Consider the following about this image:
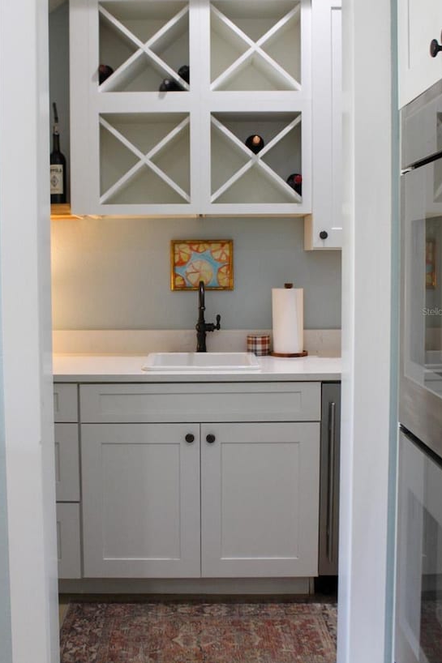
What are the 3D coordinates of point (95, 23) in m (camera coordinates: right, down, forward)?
(-0.50, -1.23, 2.52)

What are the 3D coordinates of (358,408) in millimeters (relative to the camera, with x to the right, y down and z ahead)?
(317, 179, 1505)

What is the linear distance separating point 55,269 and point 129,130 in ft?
2.30

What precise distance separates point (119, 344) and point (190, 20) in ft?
4.57

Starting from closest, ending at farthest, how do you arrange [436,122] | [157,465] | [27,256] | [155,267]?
[436,122] < [27,256] < [157,465] < [155,267]

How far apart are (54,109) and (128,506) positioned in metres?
1.71

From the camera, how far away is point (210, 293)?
2.92 m

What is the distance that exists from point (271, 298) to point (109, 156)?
961 millimetres

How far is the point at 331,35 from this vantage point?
2.53 m

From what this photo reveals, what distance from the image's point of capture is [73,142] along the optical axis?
8.37ft

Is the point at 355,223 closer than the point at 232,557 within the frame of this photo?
Yes

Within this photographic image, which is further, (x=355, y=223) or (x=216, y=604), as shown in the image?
(x=216, y=604)

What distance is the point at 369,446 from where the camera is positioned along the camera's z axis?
151 centimetres

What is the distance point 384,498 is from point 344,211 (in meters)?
0.68

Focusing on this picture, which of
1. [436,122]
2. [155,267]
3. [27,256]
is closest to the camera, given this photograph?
[436,122]

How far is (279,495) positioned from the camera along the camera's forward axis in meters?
2.40

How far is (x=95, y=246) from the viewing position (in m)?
2.88

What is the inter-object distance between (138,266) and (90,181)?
479 mm

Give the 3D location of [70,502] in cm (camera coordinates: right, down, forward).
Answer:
(-56, 63, 238)

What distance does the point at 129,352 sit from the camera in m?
2.90

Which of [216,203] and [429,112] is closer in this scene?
[429,112]

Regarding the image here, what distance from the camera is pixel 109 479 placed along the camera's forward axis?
2379 millimetres

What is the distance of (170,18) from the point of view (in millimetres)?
2695
